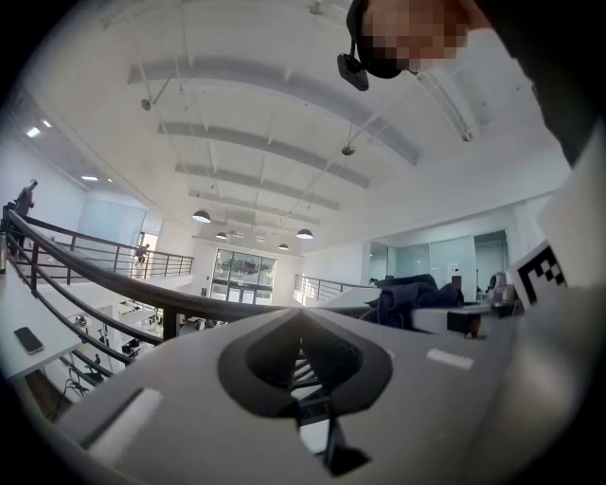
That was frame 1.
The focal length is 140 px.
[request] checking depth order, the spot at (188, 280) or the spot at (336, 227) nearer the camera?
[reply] It looks like the spot at (336, 227) is nearer.
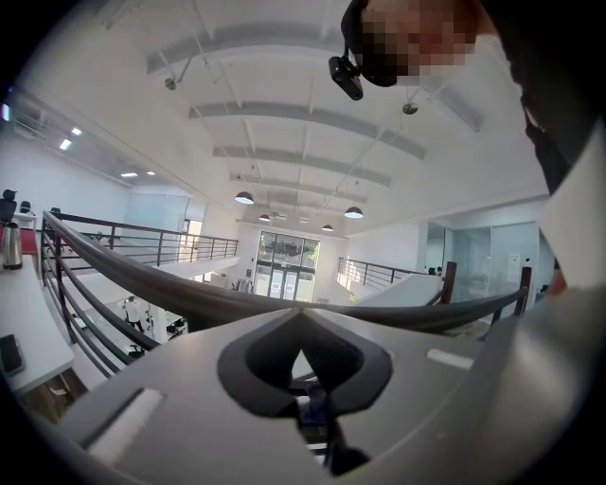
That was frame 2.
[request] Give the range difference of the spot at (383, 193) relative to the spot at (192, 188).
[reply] My estimate is 0.68 metres.
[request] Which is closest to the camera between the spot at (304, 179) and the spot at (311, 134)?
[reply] The nearer one is the spot at (311, 134).
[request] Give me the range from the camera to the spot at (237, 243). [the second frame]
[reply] 6.22 metres from the camera.
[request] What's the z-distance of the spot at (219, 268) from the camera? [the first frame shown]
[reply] About 5.71 metres.
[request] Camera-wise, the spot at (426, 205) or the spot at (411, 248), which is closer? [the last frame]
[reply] That's the spot at (426, 205).
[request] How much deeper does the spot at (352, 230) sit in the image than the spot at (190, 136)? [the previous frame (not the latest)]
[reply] Something like 1.48 metres.
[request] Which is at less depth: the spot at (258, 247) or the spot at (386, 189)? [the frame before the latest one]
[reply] The nearer one is the spot at (386, 189).
